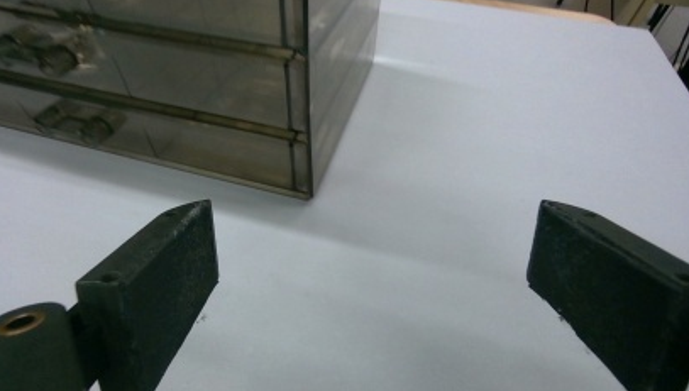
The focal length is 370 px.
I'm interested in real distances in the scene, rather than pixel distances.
pixel <464, 190> → pixel <205, 132> length: 12 cm
pixel <439, 70> → pixel <611, 143> length: 11 cm
pixel <623, 104> → pixel <46, 88> length: 32 cm
which farther pixel <464, 190> or pixel <611, 143>: pixel <611, 143>
distance camera to pixel <493, 239>: 16 cm
nearer the camera, pixel <46, 88> or pixel <439, 70>: pixel <46, 88>
